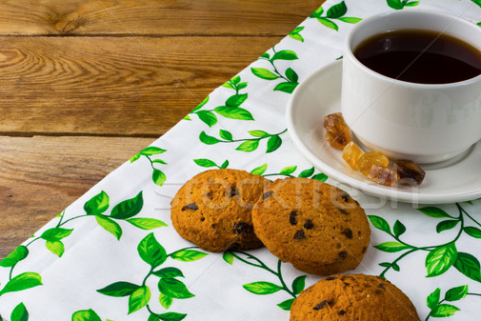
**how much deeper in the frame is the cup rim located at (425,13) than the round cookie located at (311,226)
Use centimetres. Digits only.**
7.2

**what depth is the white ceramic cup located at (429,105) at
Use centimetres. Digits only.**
46.3

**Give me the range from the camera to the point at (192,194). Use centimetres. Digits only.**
46.1

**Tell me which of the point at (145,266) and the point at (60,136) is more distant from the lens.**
point at (60,136)

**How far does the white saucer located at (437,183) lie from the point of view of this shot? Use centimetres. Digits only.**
48.8

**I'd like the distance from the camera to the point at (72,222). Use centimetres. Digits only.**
46.9

